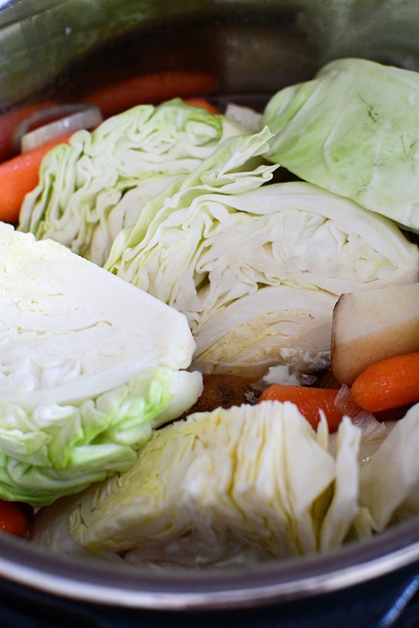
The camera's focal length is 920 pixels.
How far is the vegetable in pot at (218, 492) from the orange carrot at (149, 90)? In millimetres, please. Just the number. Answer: 271
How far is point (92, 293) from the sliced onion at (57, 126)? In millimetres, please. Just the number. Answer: 142
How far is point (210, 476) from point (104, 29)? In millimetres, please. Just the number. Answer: 259
